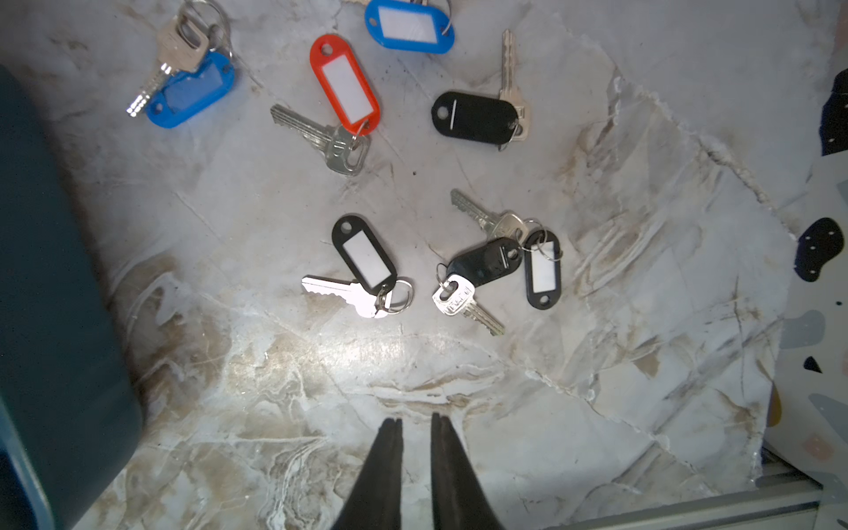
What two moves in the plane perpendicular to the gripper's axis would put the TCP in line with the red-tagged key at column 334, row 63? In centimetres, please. left 4.5 centimetres, up 10.6 centimetres
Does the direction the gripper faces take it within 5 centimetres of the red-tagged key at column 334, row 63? no
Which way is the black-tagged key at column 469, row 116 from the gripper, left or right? right
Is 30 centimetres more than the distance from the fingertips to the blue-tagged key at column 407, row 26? yes
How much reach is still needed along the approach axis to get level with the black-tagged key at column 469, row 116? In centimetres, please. around 11.8 centimetres
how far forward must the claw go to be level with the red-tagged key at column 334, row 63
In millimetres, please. around 117 millimetres
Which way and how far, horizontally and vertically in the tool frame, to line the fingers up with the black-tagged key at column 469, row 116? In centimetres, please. right 2.7 centimetres, up 8.2 centimetres
